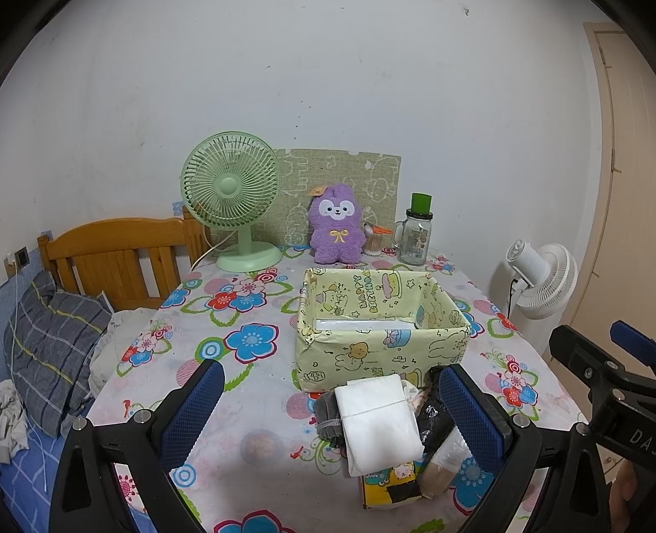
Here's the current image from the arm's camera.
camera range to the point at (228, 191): 0.483 meters.
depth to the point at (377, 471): 0.173 meters.
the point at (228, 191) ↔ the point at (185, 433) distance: 0.491 meters.
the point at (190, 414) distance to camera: 0.072 meters.
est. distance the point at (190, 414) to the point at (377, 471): 0.186 meters.
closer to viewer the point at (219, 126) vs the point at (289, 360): The point at (289, 360).
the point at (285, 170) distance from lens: 0.701 meters.
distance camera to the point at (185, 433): 0.066 meters.
